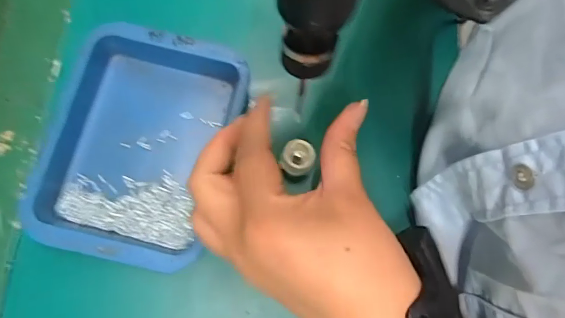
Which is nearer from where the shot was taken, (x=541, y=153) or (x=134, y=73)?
(x=541, y=153)

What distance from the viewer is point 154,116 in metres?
0.302

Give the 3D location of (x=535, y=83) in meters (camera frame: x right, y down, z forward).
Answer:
(0.116, -0.035, 0.191)

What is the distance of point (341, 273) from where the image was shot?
0.612 ft

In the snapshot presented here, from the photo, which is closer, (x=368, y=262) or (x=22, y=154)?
(x=368, y=262)

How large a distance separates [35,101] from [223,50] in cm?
14.3

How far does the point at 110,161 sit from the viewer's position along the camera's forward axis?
0.293 meters

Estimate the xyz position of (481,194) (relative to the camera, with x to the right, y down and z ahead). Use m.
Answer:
(0.104, 0.019, 0.216)

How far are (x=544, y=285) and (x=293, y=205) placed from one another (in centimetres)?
11.2

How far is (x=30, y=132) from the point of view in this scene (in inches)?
11.68

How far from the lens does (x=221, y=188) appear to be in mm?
213

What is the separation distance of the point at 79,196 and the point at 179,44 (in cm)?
12.7

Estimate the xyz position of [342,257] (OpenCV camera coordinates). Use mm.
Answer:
(27, 44, 188)

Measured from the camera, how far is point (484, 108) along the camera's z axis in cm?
21.8

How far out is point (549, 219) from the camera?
0.577 ft

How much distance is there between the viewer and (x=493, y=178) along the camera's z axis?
0.208 metres

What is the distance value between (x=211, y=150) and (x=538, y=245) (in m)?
0.162

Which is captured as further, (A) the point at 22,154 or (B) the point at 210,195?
(A) the point at 22,154

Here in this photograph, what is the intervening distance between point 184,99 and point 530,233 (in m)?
0.233

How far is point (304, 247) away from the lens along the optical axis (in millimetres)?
185

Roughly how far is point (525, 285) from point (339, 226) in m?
0.086
